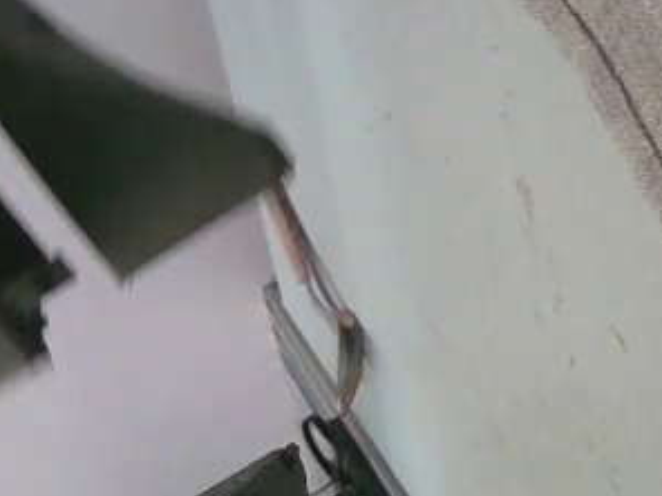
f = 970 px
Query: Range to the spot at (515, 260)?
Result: approximately 309 millimeters
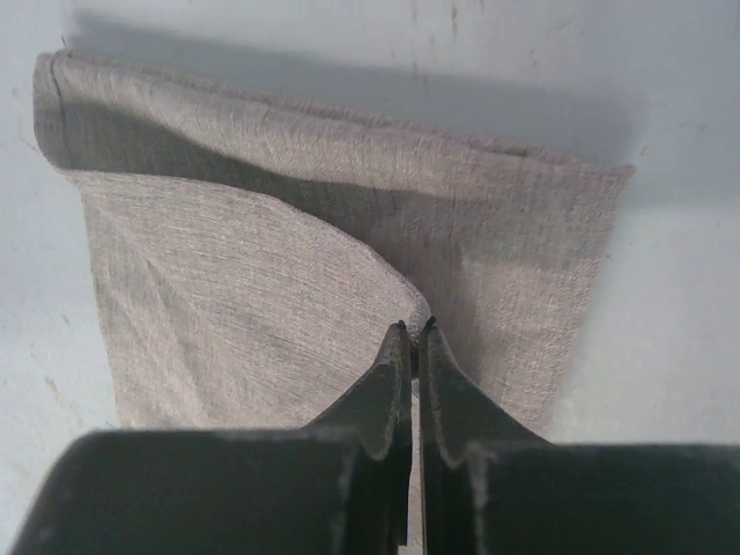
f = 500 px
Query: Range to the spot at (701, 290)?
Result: approximately 145 millimeters
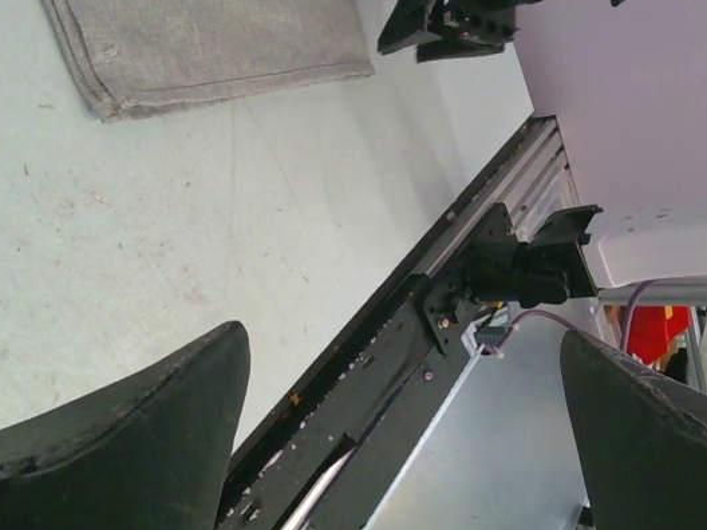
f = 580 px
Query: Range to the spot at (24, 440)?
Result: approximately 78 millimeters
